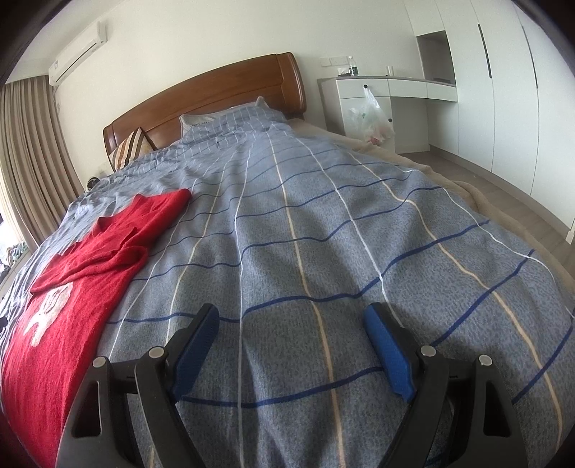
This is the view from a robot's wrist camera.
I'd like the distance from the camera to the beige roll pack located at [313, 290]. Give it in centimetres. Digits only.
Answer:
not found
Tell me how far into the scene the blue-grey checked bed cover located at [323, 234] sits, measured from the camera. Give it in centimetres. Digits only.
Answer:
16.0
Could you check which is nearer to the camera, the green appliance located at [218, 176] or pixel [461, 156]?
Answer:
green appliance not found
